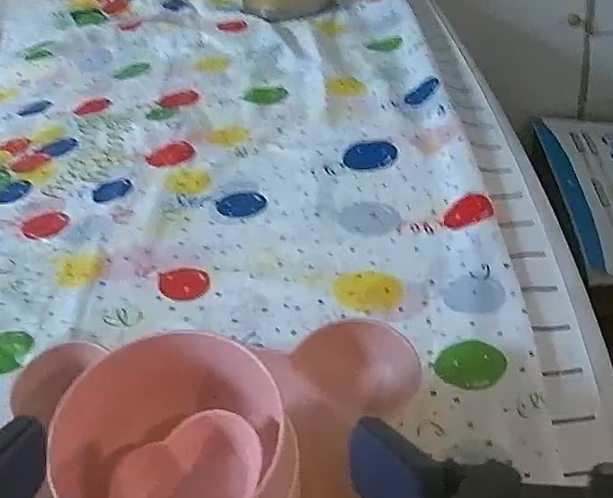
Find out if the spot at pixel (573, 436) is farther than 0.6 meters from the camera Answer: no
